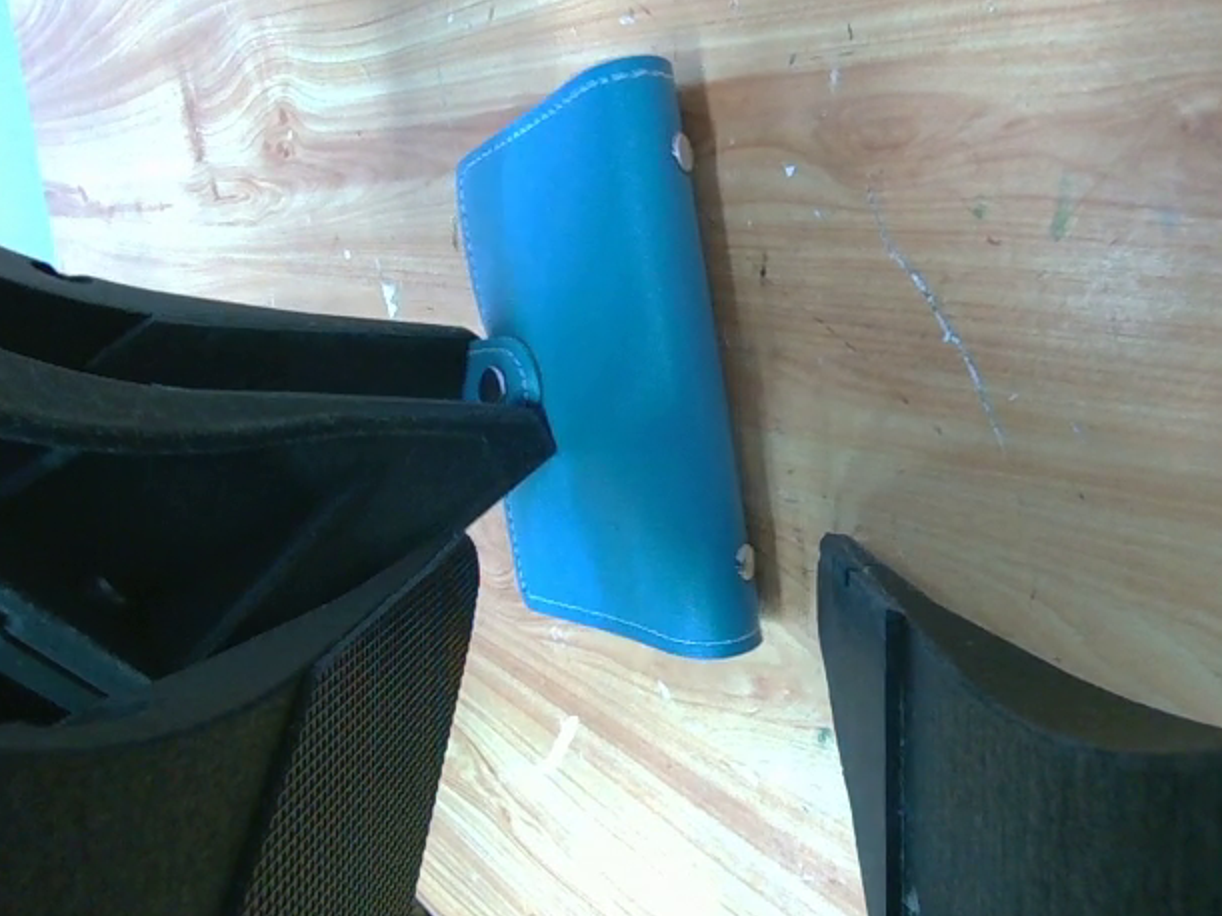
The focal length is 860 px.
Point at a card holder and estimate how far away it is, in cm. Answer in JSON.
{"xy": [613, 309], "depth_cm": 15.5}
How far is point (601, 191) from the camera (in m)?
0.151
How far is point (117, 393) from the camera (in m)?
0.120
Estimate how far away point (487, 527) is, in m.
0.236
